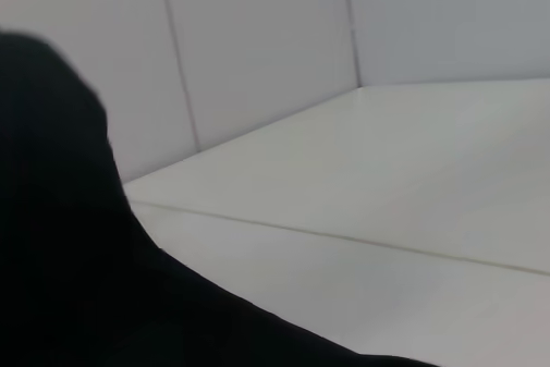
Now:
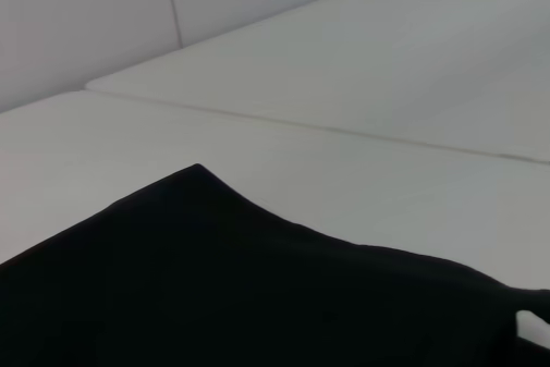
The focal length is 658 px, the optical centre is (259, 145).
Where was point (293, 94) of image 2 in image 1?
[304, 199]
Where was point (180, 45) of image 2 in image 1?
[197, 149]
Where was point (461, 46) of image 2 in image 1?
[463, 146]
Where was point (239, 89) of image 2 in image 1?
[252, 194]
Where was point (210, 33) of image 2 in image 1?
[226, 135]
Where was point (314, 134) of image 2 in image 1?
[323, 242]
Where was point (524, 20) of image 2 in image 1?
[523, 118]
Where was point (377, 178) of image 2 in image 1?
[382, 288]
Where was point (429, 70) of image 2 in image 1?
[433, 172]
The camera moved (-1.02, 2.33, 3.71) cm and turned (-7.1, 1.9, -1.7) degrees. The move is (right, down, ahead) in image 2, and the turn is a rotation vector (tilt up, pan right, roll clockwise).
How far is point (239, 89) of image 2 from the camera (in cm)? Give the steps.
Match in image 1: (252, 194)
Lens distortion: small
Without the rotation = (252, 194) rotated by (7.1, -1.9, 1.7) degrees = (230, 112)
Shift in y = 112 - 89 = 23 px
Pixels from centre = 112 - 145 = -33 px
Depth = (focal length × move down - pixels from centre × move ahead) / shift = (658 × 2.33 - (-33) × 3.71) / 23 = (1533.14 - (-122.43)) / 23 = 1655.57 / 23 = 72.0 cm
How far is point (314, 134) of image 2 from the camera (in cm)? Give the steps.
Match in image 1: (323, 242)
Lens distortion: small
Without the rotation = (323, 242) rotated by (7.1, -1.9, 1.7) degrees = (299, 161)
Shift in y = 161 - 134 = 27 px
Pixels from centre = 161 - 145 = 16 px
Depth = (focal length × move down - pixels from centre × move ahead) / shift = (658 × 2.33 - 16 × 3.71) / 27 = (1533.14 - 59.36) / 27 = 1473.78 / 27 = 54.6 cm
